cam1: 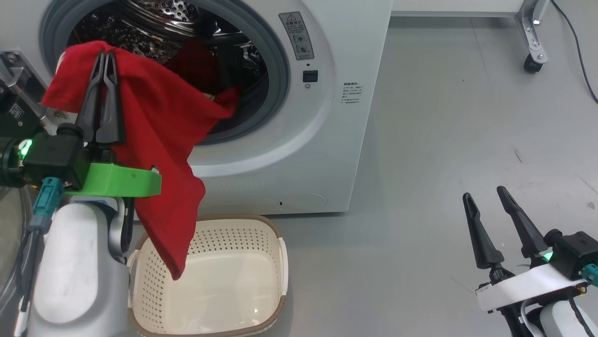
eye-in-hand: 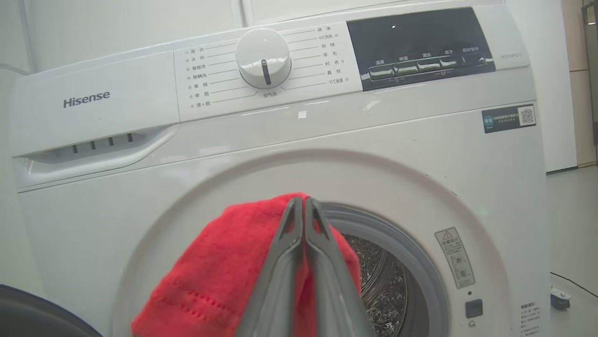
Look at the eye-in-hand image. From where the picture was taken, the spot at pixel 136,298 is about 9.6 inches away.
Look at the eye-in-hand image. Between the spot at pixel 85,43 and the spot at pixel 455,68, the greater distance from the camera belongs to the spot at pixel 85,43.
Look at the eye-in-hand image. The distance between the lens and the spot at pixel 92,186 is 8.8 inches.
